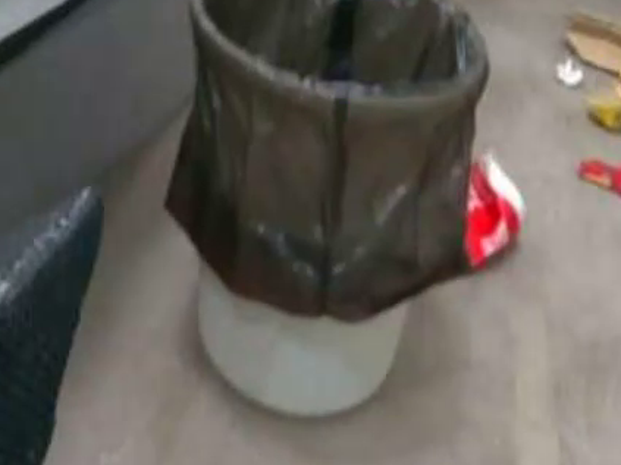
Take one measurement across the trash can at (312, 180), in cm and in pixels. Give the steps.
True size ≈ 23.9 cm
Edge pixels: (175, 166), (466, 197)
Apparent size = √((466 − 175)² + (197 − 166)²) = 293 px
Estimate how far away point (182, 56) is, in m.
0.980
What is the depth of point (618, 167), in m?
1.093
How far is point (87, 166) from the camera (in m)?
0.827
